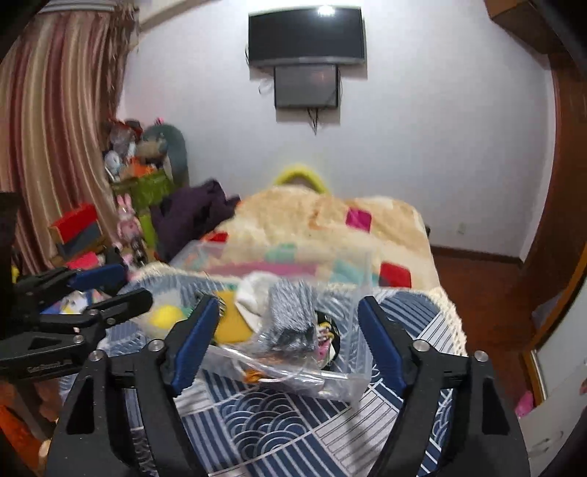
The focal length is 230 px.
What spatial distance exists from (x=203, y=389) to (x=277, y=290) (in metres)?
0.147

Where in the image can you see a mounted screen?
[306, 36]

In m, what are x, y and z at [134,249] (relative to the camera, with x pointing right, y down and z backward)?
(-0.702, 0.025, -0.875)

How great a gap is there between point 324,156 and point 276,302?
4.560ft

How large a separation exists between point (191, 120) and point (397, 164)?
4.970 ft

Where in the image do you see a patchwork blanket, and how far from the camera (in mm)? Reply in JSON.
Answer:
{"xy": [330, 227], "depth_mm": 670}

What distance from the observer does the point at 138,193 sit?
51.43 inches

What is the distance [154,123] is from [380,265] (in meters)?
1.980

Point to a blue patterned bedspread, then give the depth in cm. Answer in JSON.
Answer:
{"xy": [279, 425], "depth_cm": 16.4}

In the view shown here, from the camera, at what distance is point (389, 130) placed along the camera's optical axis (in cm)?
119.7

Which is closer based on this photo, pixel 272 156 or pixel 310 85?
pixel 310 85

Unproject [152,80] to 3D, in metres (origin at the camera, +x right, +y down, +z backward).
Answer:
(-1.134, -1.381, -1.286)

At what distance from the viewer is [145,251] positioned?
2.947 ft

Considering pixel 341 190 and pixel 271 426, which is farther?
pixel 341 190

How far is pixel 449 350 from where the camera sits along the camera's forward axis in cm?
19.2

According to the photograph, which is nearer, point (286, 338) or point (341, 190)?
point (286, 338)

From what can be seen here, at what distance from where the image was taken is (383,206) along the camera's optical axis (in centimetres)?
74.2

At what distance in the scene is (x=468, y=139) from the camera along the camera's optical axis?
1.040m

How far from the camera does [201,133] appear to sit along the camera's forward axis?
58.33 inches

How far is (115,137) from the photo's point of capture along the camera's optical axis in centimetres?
137.9
